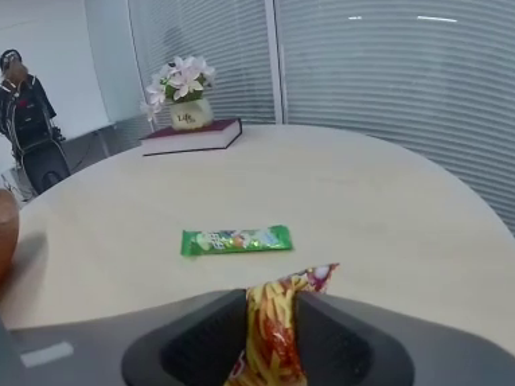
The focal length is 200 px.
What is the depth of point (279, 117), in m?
0.744
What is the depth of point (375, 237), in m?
0.189
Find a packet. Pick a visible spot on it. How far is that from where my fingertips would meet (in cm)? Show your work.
Where the fingertips would meet: at (259, 289), depth ≈ 10.7 cm
Packet: at (274, 237), depth ≈ 19.5 cm
Ahead = object depth − fingertip depth = 19.5 − 10.7 = 8.8 cm
Right of the fingertips ≈ 1.0 cm
Down from the fingertips ≈ -1.1 cm
Total distance = √(ahead² + right² + down²) = √(8.8² + 1.0² + (-1.1)²) = 8.9 cm
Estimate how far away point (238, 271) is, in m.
0.170
